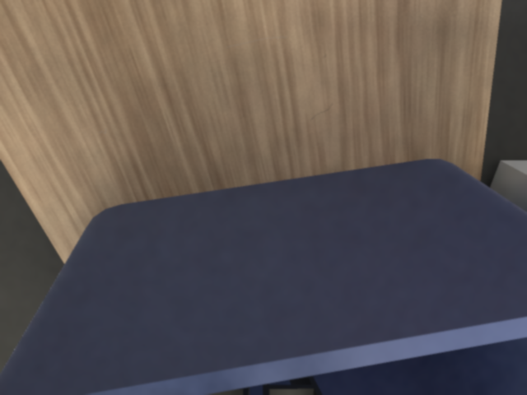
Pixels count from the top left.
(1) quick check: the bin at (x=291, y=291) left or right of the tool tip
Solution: Right.
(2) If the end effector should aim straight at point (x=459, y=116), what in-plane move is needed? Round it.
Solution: Right 9 centimetres, then up 8 centimetres.
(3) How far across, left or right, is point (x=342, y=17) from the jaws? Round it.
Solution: Right 3 centimetres.
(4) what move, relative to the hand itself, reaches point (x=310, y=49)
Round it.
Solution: Right 2 centimetres, then up 11 centimetres, then forward 1 centimetre.
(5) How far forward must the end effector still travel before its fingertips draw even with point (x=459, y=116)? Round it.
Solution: Approx. 2 centimetres.
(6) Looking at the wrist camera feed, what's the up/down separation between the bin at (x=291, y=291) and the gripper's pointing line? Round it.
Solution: Up 4 centimetres.
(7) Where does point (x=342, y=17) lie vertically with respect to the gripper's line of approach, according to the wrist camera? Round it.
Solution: Up 12 centimetres.
